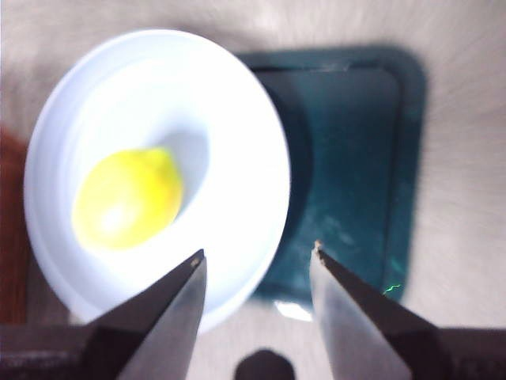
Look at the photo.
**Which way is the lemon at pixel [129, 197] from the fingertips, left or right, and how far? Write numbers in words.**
seven centimetres left

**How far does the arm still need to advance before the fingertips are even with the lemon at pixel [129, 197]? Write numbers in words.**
eight centimetres

